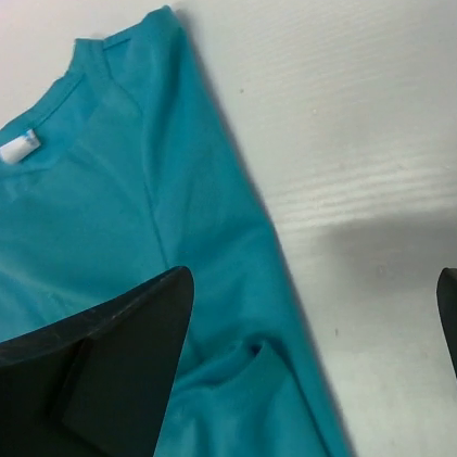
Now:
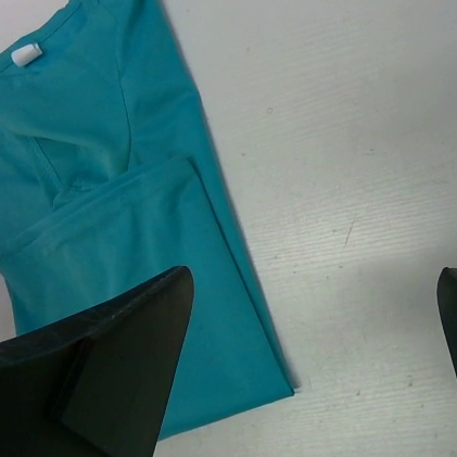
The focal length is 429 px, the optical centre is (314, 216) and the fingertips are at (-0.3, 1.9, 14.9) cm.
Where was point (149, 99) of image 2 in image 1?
[199, 241]
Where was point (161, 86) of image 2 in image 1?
[216, 220]
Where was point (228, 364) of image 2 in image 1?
out of view
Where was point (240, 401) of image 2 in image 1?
out of view
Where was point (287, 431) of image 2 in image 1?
out of view
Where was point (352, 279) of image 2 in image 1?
out of view
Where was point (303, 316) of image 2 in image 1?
out of view
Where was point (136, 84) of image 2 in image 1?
[177, 218]
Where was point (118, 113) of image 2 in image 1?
[155, 260]
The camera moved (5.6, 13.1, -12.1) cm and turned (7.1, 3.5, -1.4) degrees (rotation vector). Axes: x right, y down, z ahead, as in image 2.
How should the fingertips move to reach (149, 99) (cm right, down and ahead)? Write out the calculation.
In image 1: (199, 241)
Lens distortion: small
Without the rotation = (199, 241) rotated by (-7.1, -3.5, 1.4) degrees = (167, 293)
Shift in y = 293 - 99 = 194 px
Pixels from centre = 293 - 216 = 77 px
Depth = (focal length * move down - pixels from centre * move ahead) / shift = (429 * 13.1 - 77 * (-12.1)) / 194 = (5619.9 - (-931.7)) / 194 = 6551.6 / 194 = 33.8 cm
Right of the camera ~ -13.2 cm
Down from the camera ~ -9.3 cm
Offset = (right, down, depth) - fingertips = (-13.2, -9.3, 33.8) - (-0.3, 1.9, 14.9) = (-12.9, -11.2, 18.9) cm
Would closing now pinch that exact spot? no
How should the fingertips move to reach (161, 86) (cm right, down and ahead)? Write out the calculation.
In image 1: (216, 220)
Lens distortion: small
Without the rotation = (216, 220) rotated by (-7.1, -3.5, 1.4) degrees = (186, 271)
Shift in y = 271 - 86 = 185 px
Pixels from centre = 271 - 216 = 55 px
Depth = (focal length * move down - pixels from centre * move ahead) / shift = (429 * 13.1 - 55 * (-12.1)) / 185 = (5619.9 - (-665.5)) / 185 = 6285.4 / 185 = 34.0 cm
Right of the camera ~ -12.3 cm
Down from the camera ~ -10.4 cm
Offset = (right, down, depth) - fingertips = (-12.3, -10.4, 34.0) - (-0.3, 1.9, 14.9) = (-12.0, -12.3, 19.1) cm
Would closing now pinch that exact spot? no
